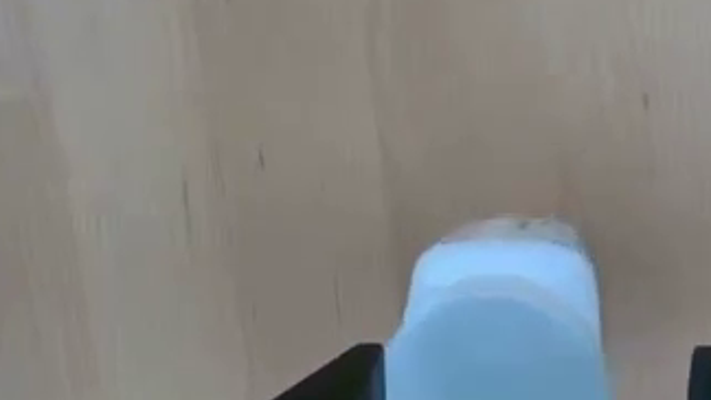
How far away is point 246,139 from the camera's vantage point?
20.8 centimetres

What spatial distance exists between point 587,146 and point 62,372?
0.17 m

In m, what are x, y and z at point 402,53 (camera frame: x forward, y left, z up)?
(0.196, -0.013, 0.039)

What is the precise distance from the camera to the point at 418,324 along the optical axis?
0.11 m

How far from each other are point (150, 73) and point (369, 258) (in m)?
0.08

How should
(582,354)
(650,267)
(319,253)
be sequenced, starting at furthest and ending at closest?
(319,253), (650,267), (582,354)

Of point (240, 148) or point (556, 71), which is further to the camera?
point (240, 148)

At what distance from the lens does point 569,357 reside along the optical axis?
4.24 inches

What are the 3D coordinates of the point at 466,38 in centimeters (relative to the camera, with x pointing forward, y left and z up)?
(19.1, -3.0, 4.3)

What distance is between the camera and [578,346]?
4.23 inches

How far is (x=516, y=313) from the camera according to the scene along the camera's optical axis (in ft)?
0.36

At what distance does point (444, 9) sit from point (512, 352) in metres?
0.11

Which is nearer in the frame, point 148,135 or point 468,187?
point 468,187

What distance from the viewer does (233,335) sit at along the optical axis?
21.3cm

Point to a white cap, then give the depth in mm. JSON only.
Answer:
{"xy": [499, 385], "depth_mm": 110}

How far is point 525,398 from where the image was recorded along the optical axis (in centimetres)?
10.9

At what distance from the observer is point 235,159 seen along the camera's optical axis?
0.687ft

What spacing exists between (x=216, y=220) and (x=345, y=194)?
0.04m
